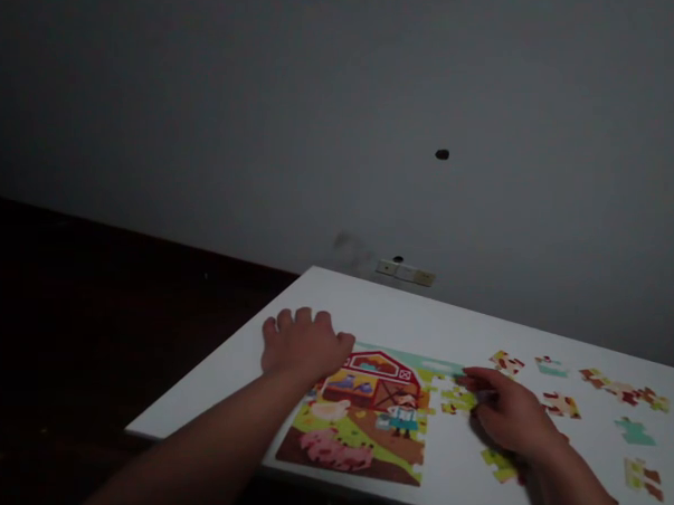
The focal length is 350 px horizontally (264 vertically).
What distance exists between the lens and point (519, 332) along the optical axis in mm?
607

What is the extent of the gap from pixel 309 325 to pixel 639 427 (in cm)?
54.8

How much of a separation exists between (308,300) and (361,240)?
0.812m

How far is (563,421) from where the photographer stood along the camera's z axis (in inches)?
15.58

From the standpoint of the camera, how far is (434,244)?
1.345 m

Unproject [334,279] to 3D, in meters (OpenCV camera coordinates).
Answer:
(-0.003, 0.069, 0.670)

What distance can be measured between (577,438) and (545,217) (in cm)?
112.0

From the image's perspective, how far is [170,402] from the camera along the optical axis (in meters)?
0.393

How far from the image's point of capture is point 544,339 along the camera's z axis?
598 mm

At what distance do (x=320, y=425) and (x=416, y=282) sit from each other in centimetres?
113.5

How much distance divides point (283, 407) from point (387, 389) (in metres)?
0.147

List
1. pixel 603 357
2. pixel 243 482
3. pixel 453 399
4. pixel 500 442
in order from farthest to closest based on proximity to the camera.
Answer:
pixel 603 357 → pixel 453 399 → pixel 500 442 → pixel 243 482

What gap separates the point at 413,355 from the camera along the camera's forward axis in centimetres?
49.0

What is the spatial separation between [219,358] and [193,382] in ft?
0.150

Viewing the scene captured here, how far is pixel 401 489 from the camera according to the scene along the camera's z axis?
0.305 m

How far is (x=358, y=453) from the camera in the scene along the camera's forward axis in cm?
33.8

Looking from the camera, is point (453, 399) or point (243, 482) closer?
point (243, 482)

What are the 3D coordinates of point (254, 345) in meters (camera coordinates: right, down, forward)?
(-0.110, 0.165, 0.478)

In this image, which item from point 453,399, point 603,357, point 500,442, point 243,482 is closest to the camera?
point 243,482

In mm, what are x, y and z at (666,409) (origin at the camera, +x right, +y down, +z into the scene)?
(552, 341, 435)

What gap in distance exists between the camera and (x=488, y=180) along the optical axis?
1.218m

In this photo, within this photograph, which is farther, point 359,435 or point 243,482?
point 359,435

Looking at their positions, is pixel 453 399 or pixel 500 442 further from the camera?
pixel 453 399
